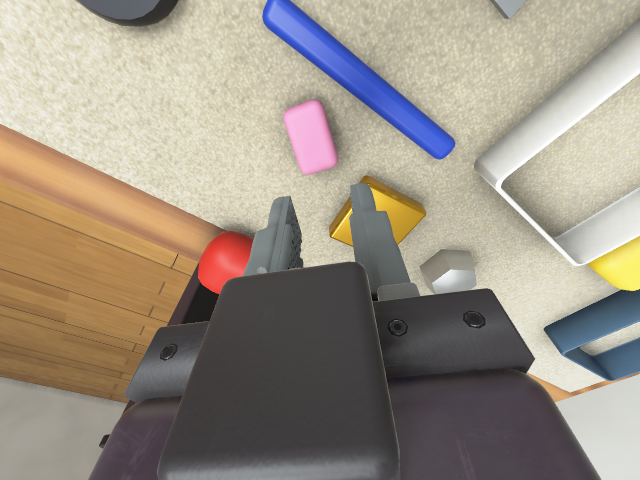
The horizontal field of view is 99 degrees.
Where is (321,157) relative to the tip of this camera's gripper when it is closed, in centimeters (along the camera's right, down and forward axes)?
(-0.1, -3.8, 2.5)

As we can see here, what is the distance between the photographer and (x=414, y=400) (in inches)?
2.09

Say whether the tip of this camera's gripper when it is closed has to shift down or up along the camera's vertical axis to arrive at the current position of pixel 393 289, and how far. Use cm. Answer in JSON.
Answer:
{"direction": "down", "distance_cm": 3.2}

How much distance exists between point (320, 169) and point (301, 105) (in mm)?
42

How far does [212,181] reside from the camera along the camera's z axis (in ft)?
0.71

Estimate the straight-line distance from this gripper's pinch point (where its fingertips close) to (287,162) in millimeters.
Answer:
71

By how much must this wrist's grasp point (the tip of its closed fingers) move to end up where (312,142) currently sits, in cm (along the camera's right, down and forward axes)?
(-0.7, -4.8, 2.3)

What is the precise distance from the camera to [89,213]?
0.800 feet

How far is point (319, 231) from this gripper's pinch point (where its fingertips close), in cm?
9.2

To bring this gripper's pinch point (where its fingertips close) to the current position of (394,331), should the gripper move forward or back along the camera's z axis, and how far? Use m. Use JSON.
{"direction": "back", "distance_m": 0.092}

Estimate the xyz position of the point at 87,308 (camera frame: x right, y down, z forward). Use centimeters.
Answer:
(-144.9, 42.7, 169.9)

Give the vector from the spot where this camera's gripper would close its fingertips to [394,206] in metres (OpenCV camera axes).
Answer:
(0.056, -0.010, 0.058)

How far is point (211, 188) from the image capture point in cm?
22.1

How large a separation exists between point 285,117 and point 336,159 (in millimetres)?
43

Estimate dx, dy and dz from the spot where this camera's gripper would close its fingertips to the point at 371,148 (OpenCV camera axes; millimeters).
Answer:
(35, -51, 43)

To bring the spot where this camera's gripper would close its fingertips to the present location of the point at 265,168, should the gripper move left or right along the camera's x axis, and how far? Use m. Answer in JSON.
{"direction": "left", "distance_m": 0.045}

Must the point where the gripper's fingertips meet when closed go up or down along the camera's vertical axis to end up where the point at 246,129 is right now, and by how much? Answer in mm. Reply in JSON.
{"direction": "up", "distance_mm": 61}

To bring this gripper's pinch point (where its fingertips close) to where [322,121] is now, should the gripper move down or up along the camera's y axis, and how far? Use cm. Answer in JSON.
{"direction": "up", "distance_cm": 6.0}

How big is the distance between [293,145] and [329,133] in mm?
25

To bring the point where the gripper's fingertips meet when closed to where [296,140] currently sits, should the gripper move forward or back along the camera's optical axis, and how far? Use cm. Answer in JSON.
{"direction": "forward", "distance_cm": 2.4}
